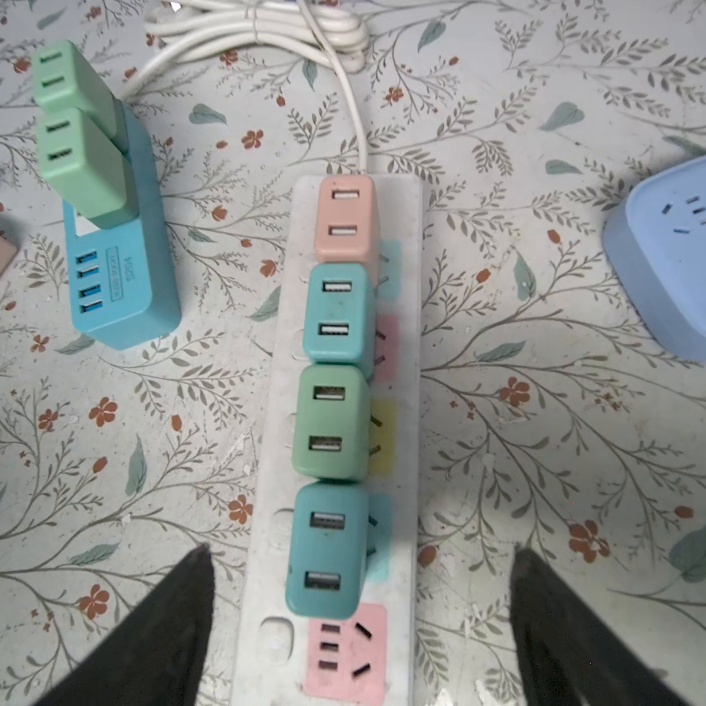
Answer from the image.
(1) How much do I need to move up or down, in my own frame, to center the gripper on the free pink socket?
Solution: 9.8 centimetres down
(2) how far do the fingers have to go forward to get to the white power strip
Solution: 8.1 centimetres
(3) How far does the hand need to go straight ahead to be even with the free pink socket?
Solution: 3.4 centimetres
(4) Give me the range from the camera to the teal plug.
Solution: 14.0 centimetres
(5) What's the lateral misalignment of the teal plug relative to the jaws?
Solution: 1.1 centimetres to the left
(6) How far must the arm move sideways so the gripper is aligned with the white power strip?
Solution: 4.1 centimetres to the left
